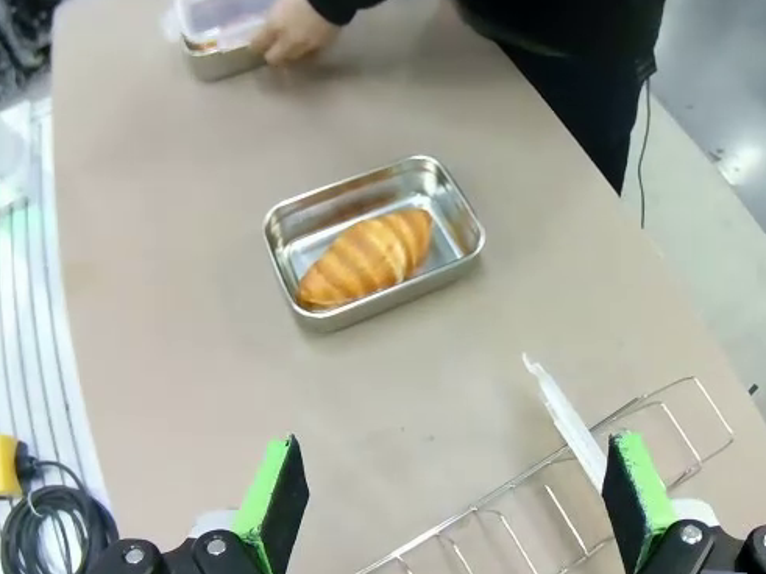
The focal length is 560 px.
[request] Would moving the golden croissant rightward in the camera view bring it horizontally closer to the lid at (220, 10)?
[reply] no
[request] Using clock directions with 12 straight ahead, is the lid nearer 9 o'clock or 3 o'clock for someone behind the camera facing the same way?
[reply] 9 o'clock
